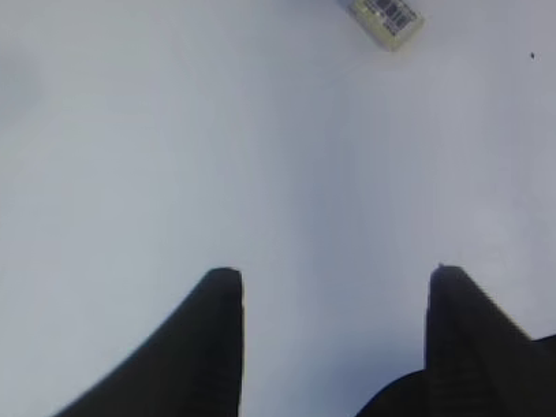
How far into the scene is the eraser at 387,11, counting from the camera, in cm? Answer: 31.3 cm
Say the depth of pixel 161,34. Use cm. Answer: 31.8 cm
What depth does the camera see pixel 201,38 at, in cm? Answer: 32.0 cm
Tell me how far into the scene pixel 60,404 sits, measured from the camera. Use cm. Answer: 33.4 cm
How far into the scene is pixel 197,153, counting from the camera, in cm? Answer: 32.6 cm
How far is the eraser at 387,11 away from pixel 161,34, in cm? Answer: 10.8 cm
